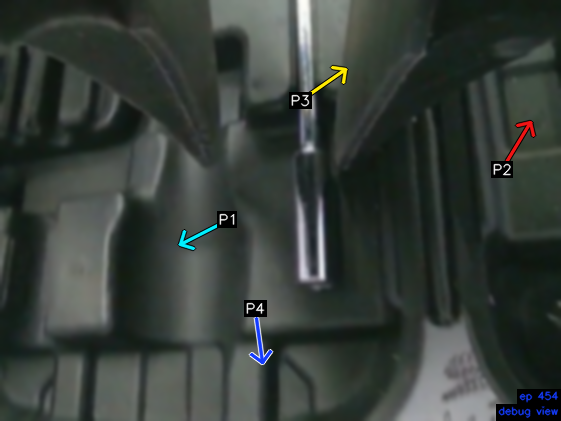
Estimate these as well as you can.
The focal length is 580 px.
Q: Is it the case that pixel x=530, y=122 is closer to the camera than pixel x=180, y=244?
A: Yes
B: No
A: A
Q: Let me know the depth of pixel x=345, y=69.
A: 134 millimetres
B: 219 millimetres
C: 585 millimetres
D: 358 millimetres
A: A
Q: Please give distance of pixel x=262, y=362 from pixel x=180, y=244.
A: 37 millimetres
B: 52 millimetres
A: A
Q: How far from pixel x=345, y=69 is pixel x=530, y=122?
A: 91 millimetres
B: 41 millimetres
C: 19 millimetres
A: B
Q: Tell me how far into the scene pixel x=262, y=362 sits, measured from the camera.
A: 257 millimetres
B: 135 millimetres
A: B
